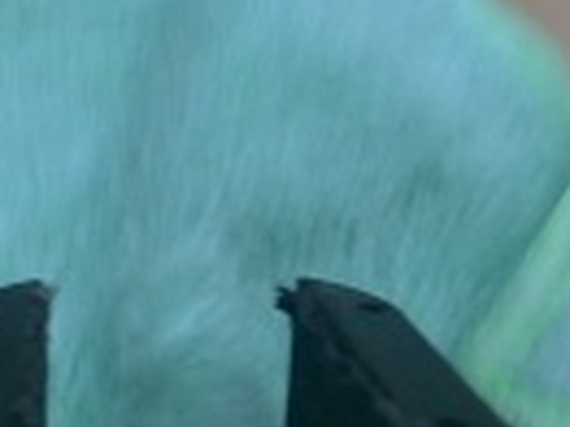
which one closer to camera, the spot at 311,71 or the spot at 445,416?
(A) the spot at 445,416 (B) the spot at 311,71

A

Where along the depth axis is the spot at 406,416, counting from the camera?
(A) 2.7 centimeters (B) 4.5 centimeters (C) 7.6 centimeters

C

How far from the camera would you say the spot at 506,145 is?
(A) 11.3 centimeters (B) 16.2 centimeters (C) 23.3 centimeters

B

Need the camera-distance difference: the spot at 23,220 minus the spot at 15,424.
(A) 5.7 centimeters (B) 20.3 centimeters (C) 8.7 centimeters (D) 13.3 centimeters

C

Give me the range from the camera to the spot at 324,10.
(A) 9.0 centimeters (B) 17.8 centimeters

B

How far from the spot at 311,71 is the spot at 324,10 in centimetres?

1.4 centimeters

